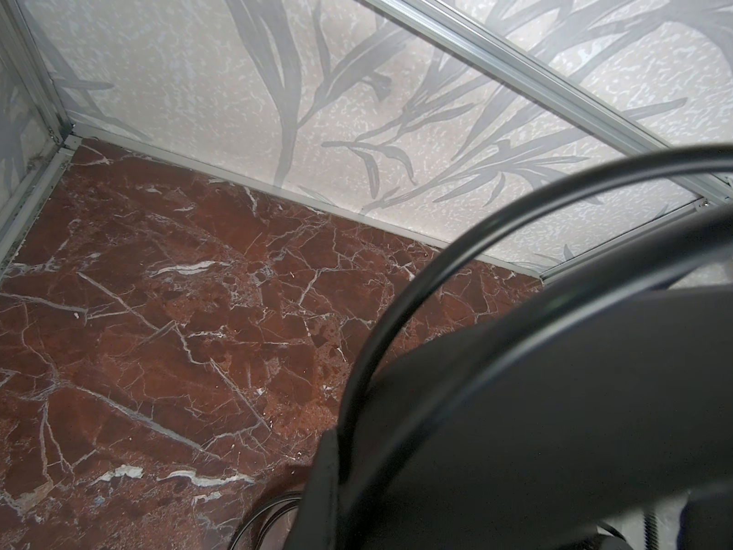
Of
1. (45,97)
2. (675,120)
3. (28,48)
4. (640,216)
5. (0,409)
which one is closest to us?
(0,409)

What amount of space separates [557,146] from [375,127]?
1.093 ft

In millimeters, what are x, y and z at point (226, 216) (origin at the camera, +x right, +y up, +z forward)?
(-270, 105, 573)

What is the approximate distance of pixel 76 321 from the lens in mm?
417

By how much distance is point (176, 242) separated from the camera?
0.52 meters

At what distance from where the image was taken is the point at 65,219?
1.490 feet

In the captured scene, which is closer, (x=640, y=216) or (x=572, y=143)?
(x=572, y=143)

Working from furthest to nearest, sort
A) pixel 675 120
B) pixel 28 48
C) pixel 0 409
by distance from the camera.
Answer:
pixel 675 120, pixel 28 48, pixel 0 409

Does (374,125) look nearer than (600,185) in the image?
No

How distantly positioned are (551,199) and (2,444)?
58.8 cm

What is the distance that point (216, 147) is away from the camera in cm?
58.3

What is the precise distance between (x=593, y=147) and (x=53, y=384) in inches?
36.08

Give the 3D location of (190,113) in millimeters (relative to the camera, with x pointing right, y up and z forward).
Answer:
(-310, 264, 519)

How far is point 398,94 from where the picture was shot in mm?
495

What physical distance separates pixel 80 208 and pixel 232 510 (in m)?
0.49

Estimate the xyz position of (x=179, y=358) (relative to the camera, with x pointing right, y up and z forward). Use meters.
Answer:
(-0.288, -0.120, 0.456)

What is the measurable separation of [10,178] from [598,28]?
0.90m

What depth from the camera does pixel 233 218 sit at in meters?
0.58

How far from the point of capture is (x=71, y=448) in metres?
0.37

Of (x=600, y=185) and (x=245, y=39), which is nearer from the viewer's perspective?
(x=600, y=185)

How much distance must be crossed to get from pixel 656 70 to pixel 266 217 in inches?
25.71

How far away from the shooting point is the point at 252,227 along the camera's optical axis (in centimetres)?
58.8

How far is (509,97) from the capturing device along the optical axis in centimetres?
50.1
